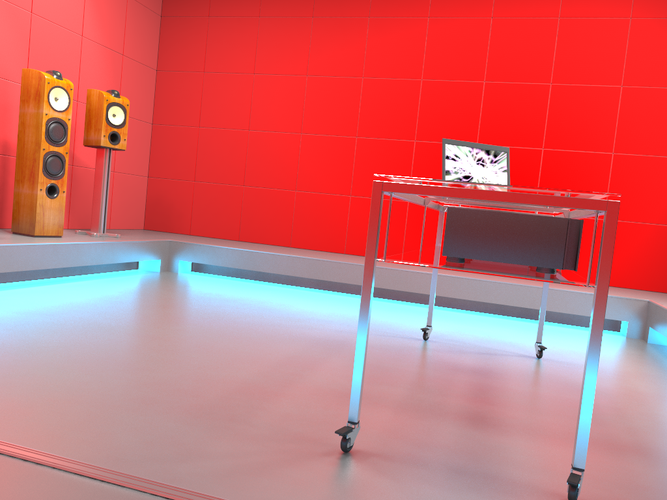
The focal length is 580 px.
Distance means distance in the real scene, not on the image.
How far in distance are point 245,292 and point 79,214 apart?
176 centimetres

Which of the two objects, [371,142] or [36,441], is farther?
[371,142]

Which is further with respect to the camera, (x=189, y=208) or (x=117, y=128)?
(x=189, y=208)

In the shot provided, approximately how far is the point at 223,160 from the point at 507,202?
4243mm

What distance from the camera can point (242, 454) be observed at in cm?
136

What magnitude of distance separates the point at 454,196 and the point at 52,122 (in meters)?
3.10

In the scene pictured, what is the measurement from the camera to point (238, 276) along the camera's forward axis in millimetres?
4590

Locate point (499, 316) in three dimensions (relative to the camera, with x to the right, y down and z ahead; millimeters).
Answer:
(1141, 458, 3959)

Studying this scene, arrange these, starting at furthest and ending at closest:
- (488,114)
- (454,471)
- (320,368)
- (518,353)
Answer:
(488,114), (518,353), (320,368), (454,471)

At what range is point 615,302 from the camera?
3637 mm

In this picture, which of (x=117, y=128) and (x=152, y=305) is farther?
(x=117, y=128)

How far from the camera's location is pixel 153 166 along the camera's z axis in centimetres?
546

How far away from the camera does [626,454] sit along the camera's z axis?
63.6 inches

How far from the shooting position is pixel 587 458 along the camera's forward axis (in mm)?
1557

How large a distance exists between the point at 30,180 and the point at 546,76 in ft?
12.3

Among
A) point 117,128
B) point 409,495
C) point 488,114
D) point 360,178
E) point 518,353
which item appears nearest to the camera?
point 409,495

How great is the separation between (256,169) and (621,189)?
9.79ft

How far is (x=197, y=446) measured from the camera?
138 centimetres

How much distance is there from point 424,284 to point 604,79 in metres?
2.11

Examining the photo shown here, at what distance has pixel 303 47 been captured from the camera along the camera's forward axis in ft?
16.4

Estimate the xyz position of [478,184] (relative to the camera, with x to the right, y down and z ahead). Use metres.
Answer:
(0.33, -0.15, 1.33)

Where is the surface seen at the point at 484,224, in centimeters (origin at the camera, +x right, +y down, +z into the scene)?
(43, -7, 163)

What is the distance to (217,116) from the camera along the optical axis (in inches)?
207
